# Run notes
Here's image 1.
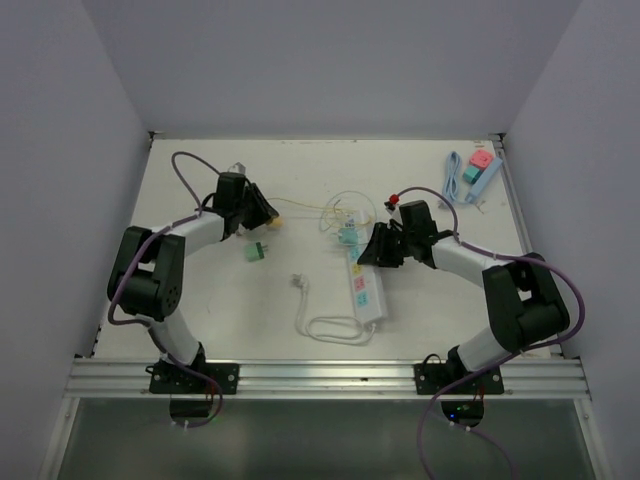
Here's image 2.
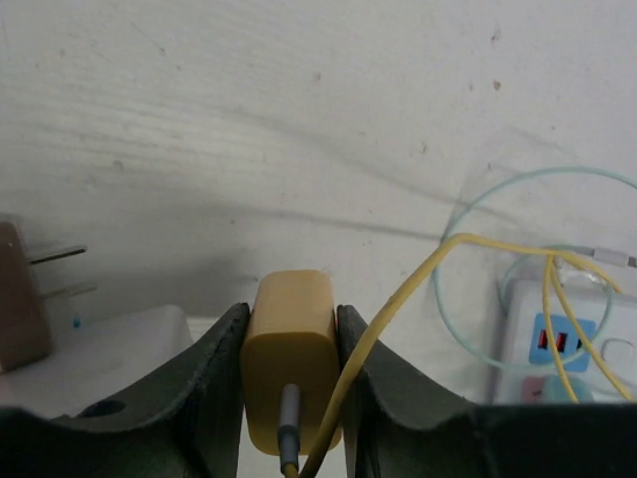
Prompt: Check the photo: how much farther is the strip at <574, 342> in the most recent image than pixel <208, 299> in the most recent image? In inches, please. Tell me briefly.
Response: 3.5 inches behind.

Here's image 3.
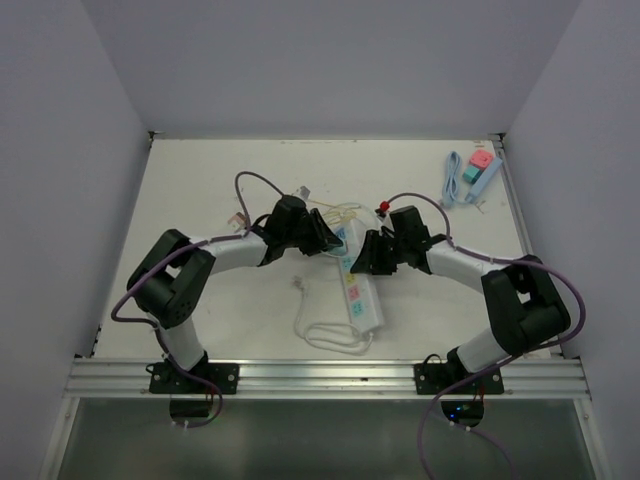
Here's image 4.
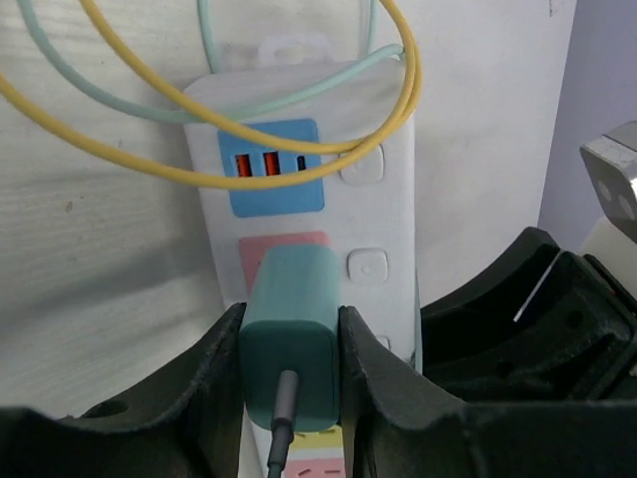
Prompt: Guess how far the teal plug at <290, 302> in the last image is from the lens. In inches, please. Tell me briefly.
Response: Approximately 4.9 inches.

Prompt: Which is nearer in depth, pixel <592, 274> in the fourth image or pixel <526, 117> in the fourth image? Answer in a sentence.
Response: The nearer one is pixel <592, 274> in the fourth image.

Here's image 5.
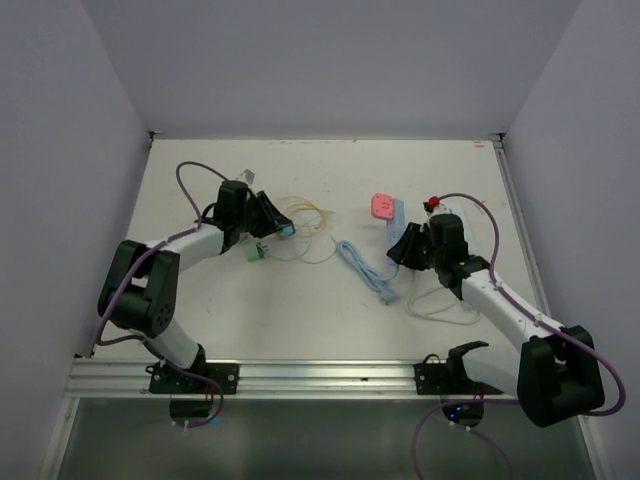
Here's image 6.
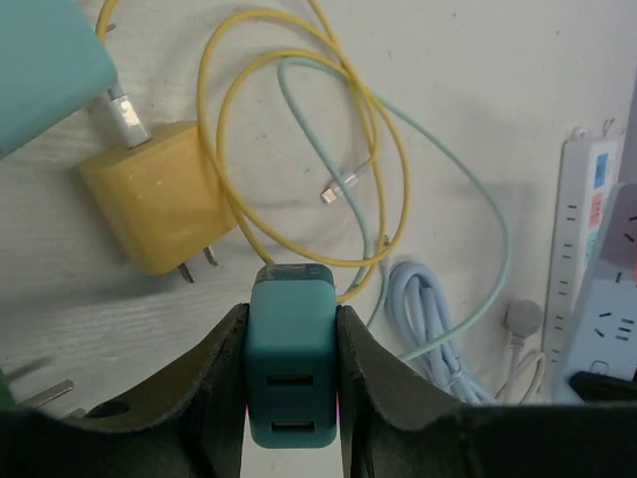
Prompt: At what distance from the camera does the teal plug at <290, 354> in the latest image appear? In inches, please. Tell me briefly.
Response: Roughly 4.8 inches from the viewpoint.

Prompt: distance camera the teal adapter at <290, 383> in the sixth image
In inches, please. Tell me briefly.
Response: 4.9 inches from the camera.

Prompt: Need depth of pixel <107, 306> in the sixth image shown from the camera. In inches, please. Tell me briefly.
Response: About 6.8 inches.

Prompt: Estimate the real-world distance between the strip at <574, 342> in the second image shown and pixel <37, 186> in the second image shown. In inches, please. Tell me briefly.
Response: 11.3 inches

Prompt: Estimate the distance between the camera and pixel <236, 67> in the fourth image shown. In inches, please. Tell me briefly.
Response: Depth: 7.2 inches.

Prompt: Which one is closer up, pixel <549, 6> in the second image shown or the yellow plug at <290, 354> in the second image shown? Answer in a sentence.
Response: That's the yellow plug at <290, 354> in the second image shown.

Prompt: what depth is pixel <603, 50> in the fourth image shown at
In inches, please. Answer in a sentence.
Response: It's 21.1 inches away.

